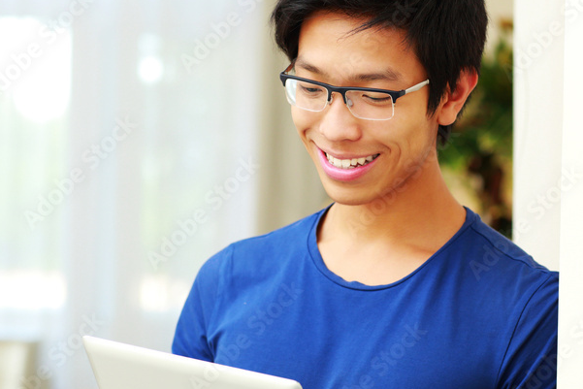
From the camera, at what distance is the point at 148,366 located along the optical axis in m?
0.90

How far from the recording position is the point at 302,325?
1083 millimetres

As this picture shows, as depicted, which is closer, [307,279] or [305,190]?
[307,279]

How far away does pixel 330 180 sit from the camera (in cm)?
101

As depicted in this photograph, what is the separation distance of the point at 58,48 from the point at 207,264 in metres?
2.18

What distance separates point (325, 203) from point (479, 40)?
81.3 inches

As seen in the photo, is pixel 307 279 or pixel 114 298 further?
pixel 114 298

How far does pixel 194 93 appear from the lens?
10.3 feet

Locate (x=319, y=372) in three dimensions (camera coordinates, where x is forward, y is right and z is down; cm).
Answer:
(105, 4, 23)

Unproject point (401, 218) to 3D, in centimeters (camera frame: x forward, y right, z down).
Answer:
(110, 15, 3)

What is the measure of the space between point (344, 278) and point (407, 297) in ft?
0.34

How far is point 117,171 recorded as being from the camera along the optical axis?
317 centimetres

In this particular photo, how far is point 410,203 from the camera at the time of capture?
43.1 inches

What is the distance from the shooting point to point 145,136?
3159 mm

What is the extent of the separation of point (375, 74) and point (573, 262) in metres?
0.39

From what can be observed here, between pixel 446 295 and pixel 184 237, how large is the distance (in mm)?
2206

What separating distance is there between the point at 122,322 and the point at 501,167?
5.12 ft

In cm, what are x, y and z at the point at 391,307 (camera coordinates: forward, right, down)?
(104, 13, 15)

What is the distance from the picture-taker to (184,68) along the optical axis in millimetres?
3141

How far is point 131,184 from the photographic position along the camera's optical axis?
3157 mm

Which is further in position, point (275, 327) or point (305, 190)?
point (305, 190)
